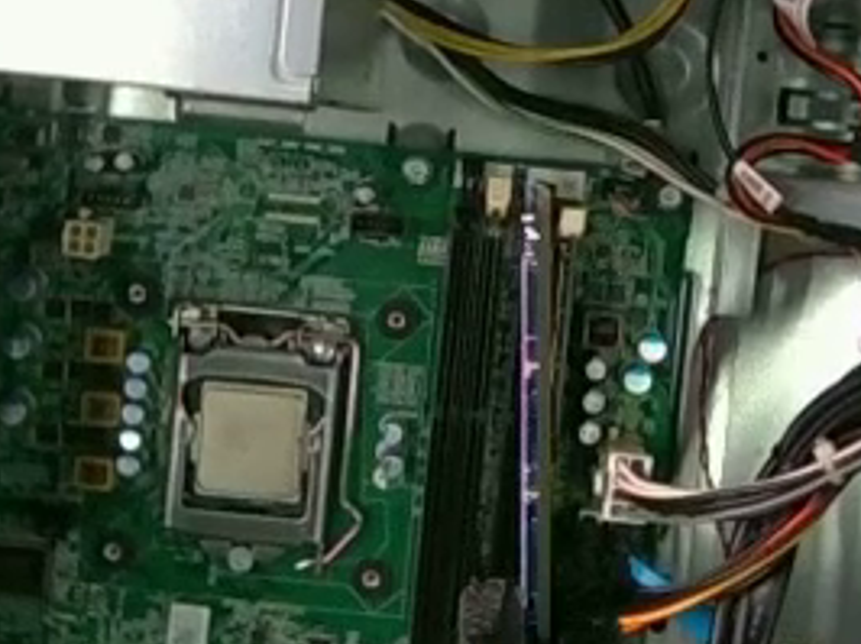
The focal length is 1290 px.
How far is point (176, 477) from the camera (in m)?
0.361
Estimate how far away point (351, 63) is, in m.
0.289
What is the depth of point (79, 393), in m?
0.368
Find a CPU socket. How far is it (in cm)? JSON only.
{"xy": [263, 380], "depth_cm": 36.3}
